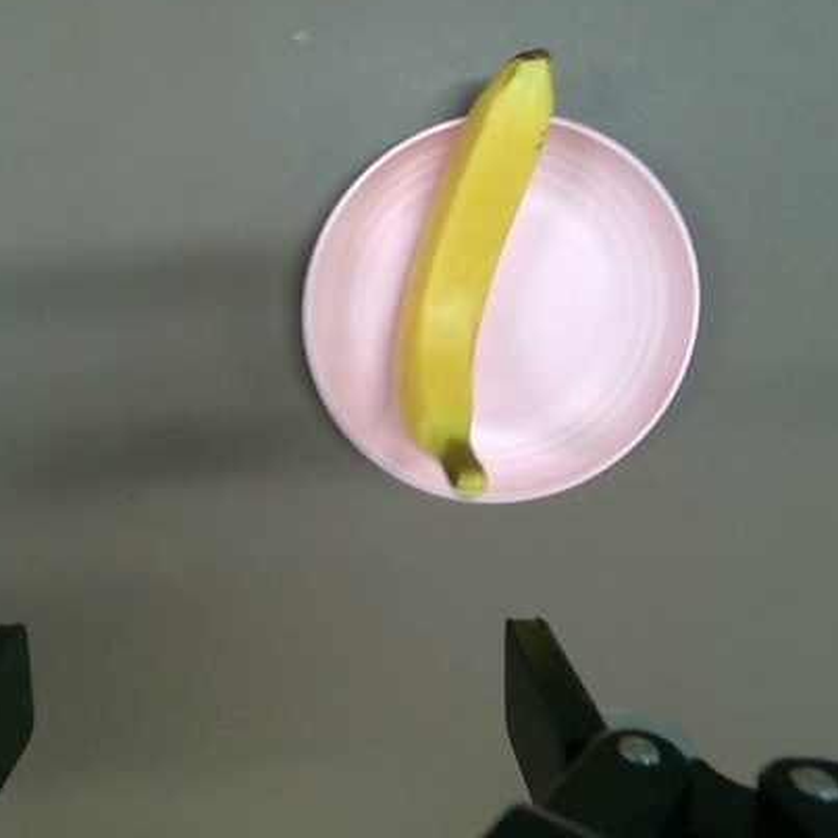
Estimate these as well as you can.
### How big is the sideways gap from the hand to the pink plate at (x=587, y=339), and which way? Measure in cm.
15.2 right

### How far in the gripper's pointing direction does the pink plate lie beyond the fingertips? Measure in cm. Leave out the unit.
25.8

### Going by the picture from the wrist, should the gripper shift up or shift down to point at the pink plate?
up

